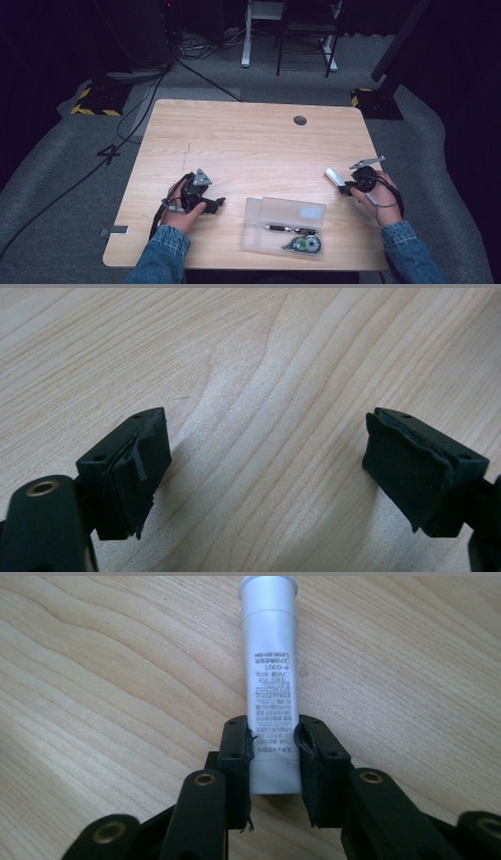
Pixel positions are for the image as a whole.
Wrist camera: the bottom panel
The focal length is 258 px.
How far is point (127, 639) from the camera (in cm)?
12.7
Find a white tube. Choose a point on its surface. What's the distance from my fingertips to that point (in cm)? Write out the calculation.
Where the fingertips would meet: pixel (270, 733), depth ≈ 11.2 cm
White tube: pixel (271, 677), depth ≈ 8.2 cm
Forward = object depth − fingertip depth = 8.2 − 11.2 = -3.0 cm
Right of the fingertips ≈ -0.2 cm
Down from the fingertips ≈ -1.9 cm
Total distance = √(forward² + right² + down²) = √((-3.0)² + (-0.2)² + (-1.9)²) = 3.6 cm
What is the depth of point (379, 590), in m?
0.131
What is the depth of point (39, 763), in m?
0.113
